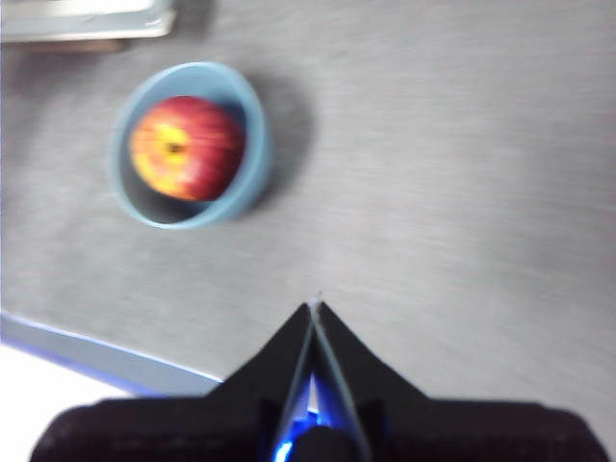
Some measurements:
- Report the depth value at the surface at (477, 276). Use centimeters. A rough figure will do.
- Roughly 27 centimeters.
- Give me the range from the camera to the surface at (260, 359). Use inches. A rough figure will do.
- Roughly 4 inches.
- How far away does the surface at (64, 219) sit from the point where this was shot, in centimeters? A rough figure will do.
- Roughly 40 centimeters.
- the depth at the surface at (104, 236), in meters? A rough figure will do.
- Roughly 0.38 meters.
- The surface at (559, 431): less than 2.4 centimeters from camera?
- Nope.
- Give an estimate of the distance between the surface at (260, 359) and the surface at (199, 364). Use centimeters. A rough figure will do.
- Roughly 26 centimeters.
